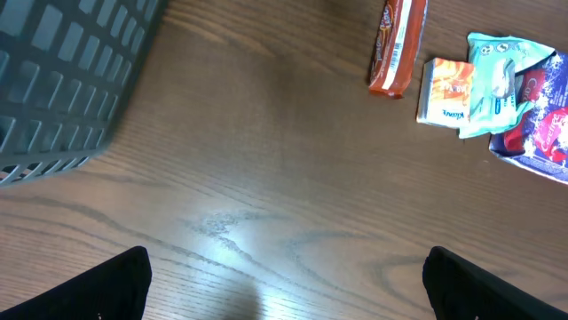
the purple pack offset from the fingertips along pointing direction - 222 millimeters
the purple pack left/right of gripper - Right
